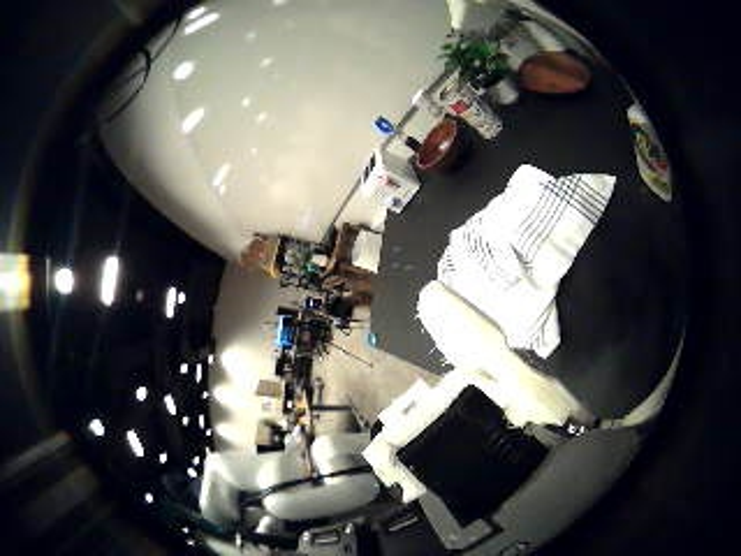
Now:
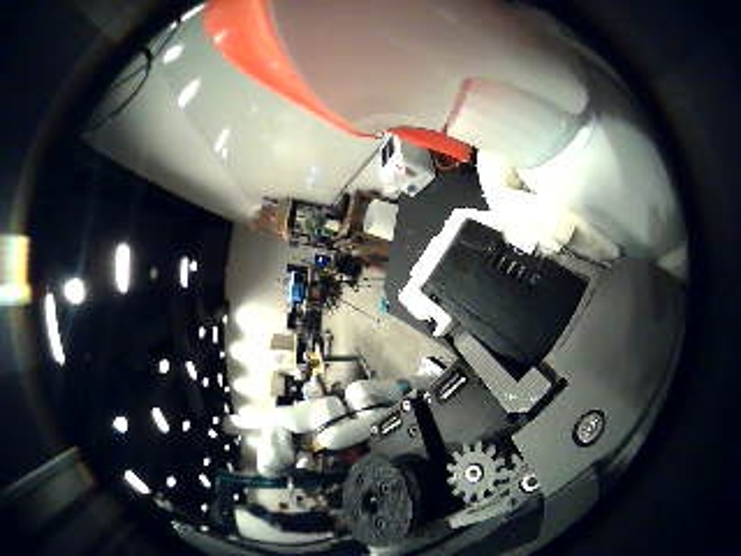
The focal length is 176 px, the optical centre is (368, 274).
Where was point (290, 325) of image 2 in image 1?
[278, 372]
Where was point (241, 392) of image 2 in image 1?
[224, 437]
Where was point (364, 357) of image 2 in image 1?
[357, 407]
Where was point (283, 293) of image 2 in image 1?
[272, 337]
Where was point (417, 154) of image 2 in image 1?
[400, 167]
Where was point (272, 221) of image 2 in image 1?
[260, 256]
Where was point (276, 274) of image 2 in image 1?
[266, 318]
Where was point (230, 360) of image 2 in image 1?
[213, 401]
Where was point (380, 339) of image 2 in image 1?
[374, 386]
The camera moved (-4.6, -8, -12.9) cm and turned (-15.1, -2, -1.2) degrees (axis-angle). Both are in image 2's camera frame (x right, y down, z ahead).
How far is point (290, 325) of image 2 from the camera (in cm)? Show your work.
Same point in image 1: (278, 372)
Lens distortion: too large to triangulate
Estimated depth: about 538.8 cm
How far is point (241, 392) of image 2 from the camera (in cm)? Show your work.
Same point in image 1: (224, 437)
Lens distortion: too large to triangulate
Estimated depth: about 458.1 cm
